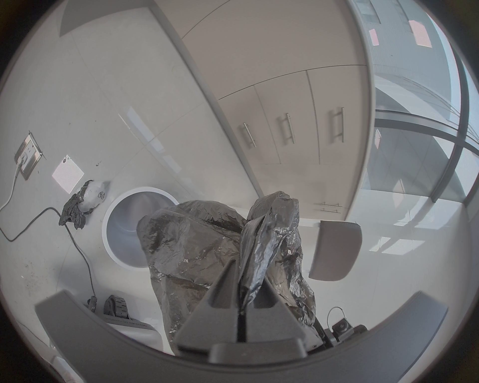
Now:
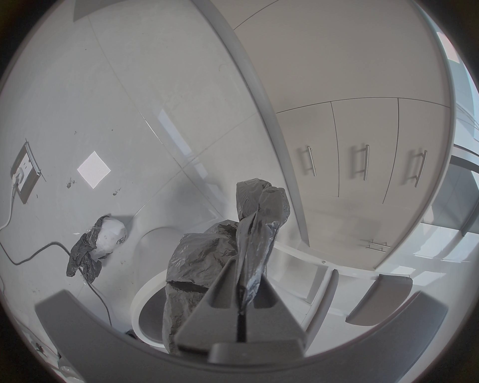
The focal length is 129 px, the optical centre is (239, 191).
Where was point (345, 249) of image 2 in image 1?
[304, 216]
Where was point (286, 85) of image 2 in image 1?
[221, 77]
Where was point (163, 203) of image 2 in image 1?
[131, 171]
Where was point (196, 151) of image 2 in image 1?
[154, 132]
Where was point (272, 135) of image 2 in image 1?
[220, 118]
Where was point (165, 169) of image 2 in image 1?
[132, 146]
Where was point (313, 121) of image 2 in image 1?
[244, 102]
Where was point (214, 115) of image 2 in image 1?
[168, 106]
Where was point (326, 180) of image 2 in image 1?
[266, 149]
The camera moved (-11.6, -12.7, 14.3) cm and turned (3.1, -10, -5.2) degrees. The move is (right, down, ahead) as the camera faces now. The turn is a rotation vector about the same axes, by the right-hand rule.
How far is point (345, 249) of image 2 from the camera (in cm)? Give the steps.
In image 1: (304, 216)
Lens distortion: too large to triangulate
Estimated depth ≈ 78.9 cm
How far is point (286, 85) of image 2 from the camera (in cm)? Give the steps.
In image 1: (221, 77)
Lens distortion: too large to triangulate
Estimated depth ≈ 35.9 cm
